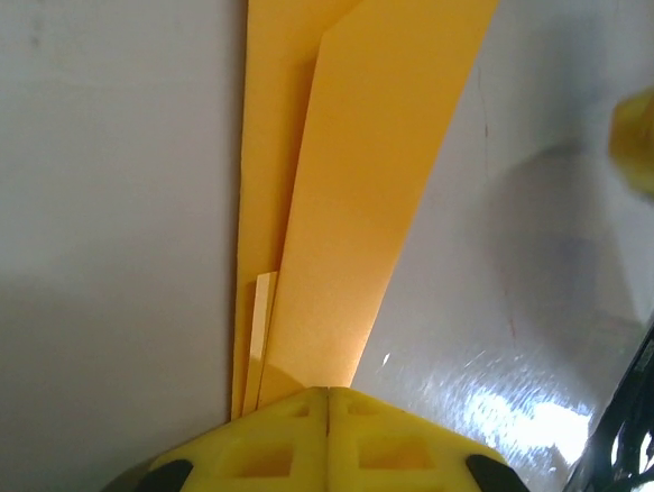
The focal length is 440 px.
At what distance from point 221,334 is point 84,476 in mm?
29

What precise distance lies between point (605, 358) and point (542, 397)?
0.329ft

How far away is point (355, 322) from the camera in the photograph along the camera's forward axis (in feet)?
0.321

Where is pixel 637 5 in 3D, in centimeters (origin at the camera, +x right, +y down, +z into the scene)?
(15.9, -12.3, 22.6)

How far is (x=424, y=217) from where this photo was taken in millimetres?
118

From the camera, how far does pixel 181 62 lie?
0.223 feet

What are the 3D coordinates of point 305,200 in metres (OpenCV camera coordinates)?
(-0.004, -0.008, 0.083)

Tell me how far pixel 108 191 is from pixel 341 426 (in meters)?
0.052

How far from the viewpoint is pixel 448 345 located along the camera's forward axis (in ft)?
0.441

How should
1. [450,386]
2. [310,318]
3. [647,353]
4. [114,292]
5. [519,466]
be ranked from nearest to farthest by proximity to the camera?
[114,292]
[310,318]
[450,386]
[519,466]
[647,353]

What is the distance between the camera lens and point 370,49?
87mm

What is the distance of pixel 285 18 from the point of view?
0.077m

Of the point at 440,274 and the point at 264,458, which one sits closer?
the point at 264,458

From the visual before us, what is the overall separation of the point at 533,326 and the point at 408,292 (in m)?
0.091

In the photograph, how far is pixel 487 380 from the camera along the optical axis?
0.514 feet

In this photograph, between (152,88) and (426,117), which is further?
(426,117)

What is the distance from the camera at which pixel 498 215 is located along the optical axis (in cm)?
14.7
